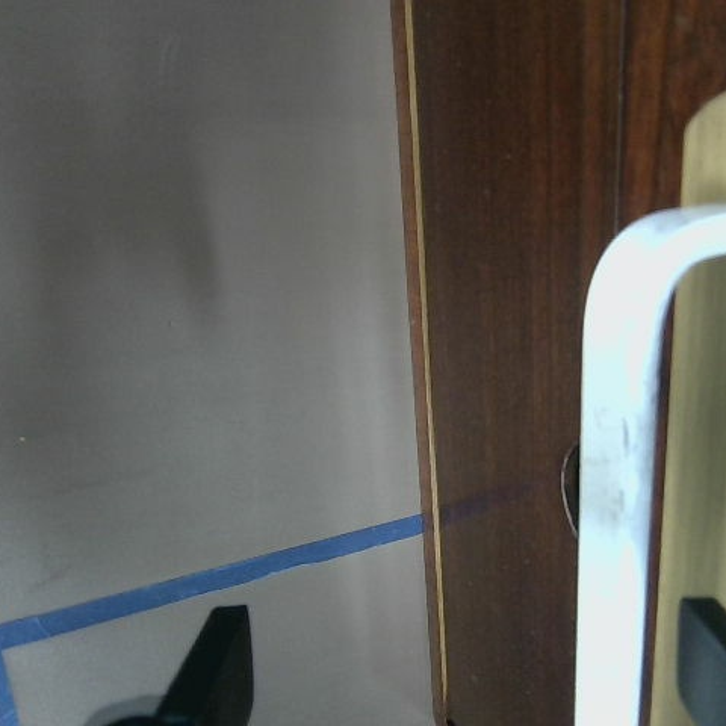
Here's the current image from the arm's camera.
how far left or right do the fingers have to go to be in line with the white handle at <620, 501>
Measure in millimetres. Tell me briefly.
Probably 28 mm right.
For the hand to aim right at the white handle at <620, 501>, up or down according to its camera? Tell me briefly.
I'd say up.
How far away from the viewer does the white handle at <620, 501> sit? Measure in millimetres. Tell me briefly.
I'd say 132 mm.
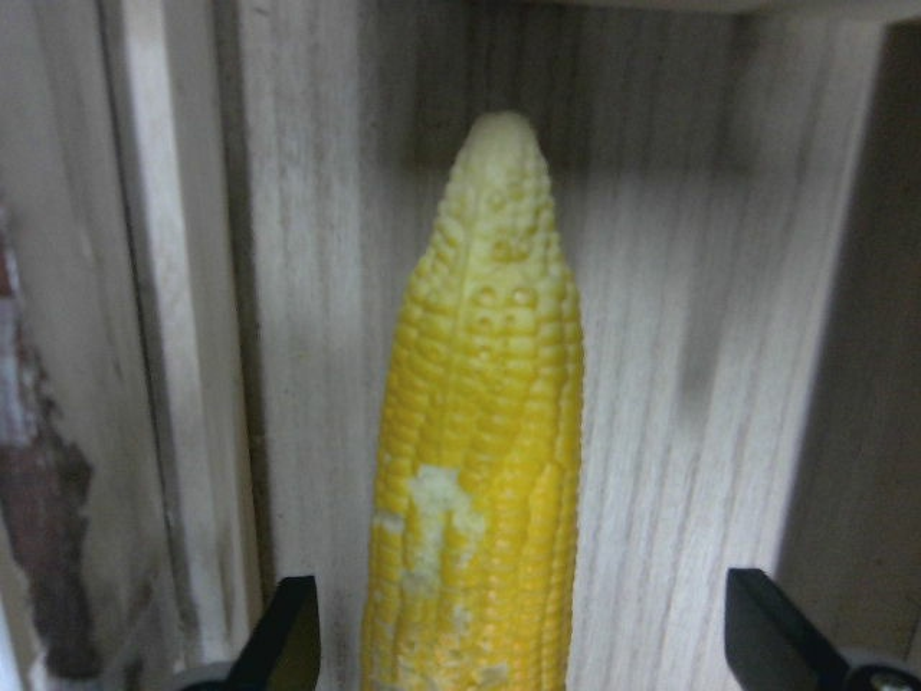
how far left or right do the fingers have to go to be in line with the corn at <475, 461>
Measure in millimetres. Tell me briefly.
Probably 10 mm left.
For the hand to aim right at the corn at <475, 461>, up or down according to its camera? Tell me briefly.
I'd say up.
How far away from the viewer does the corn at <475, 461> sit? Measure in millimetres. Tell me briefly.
I'd say 106 mm.
